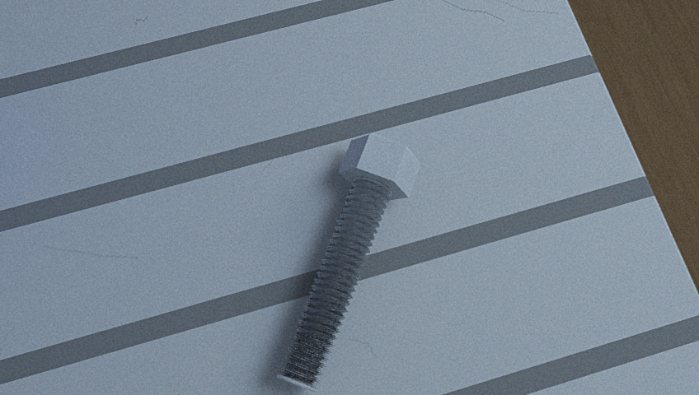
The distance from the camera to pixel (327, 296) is 23.0 cm.
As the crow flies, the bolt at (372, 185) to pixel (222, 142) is 6.8 cm.
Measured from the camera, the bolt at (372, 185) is 24.2 cm away.
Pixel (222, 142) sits 26.6 cm from the camera.
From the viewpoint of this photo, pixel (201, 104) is 27.0 cm away.
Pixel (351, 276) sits 23.6 cm from the camera.
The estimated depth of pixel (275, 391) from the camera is 23.8 cm.
